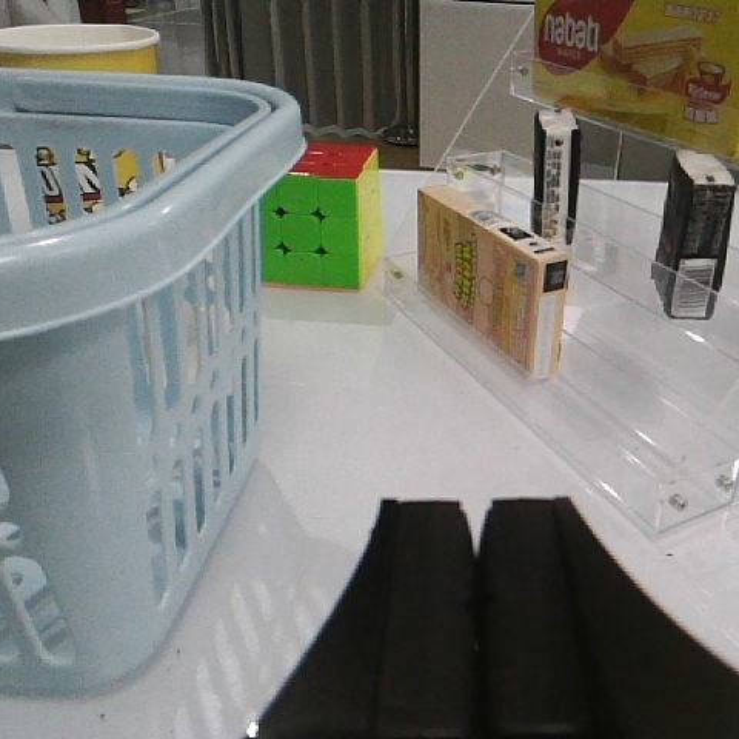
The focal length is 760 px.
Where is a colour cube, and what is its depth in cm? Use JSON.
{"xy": [322, 216], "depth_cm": 56.5}
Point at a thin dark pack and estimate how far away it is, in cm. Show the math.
Position in the image: (556, 173)
Endpoints: (533, 176), (579, 178)
Apparent span = sqrt((579 - 533)^2 + (178 - 176)^2) = 46 px
Physical span ≈ 2.8 cm
Distance from the camera = focal length * physical span / apparent span = 760 * 2.8 / 46 = 46.3 cm
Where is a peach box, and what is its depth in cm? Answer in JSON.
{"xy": [491, 277], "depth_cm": 48.3}
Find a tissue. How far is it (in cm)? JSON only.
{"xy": [695, 231], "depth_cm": 37.3}
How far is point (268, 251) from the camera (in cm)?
58.1
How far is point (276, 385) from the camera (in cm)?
47.3
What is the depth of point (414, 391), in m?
0.47
